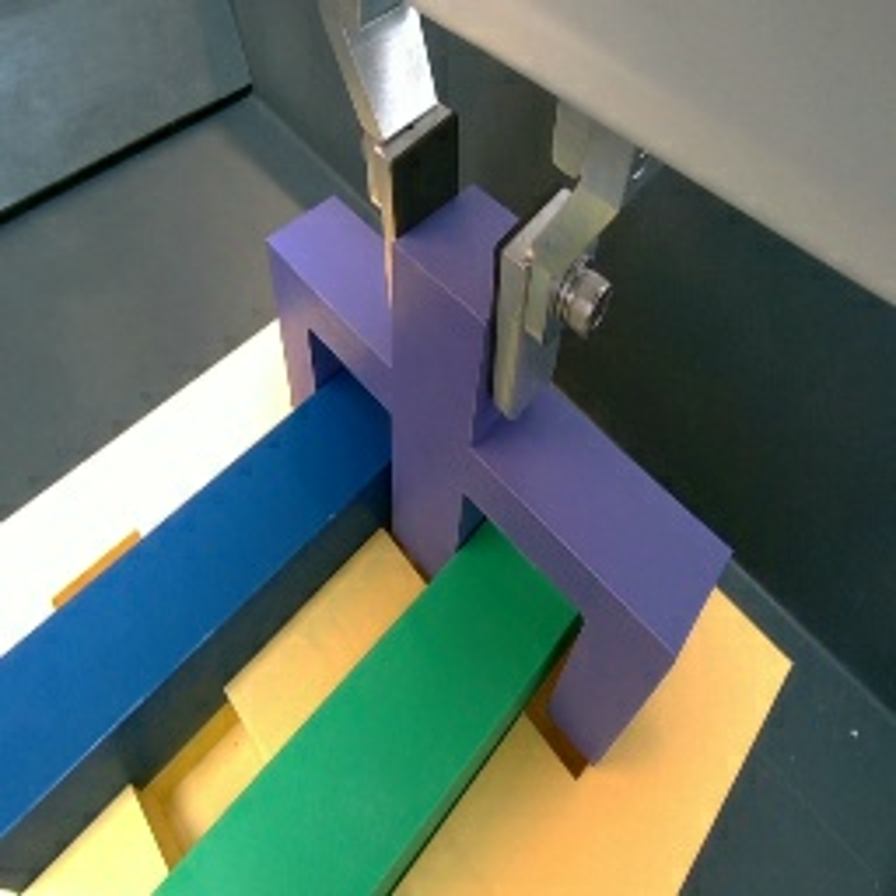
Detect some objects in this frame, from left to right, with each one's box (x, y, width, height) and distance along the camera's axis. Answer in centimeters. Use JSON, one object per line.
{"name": "blue bar", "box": [0, 374, 388, 515], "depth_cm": 15.3}
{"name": "yellow base board", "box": [52, 532, 88, 77], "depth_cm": 20.7}
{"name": "yellow base board", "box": [140, 704, 122, 160], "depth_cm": 19.3}
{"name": "green bar", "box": [158, 525, 423, 371], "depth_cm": 14.6}
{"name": "yellow base board", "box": [228, 532, 196, 228], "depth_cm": 19.9}
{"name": "yellow base board", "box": [396, 595, 395, 301], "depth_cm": 17.0}

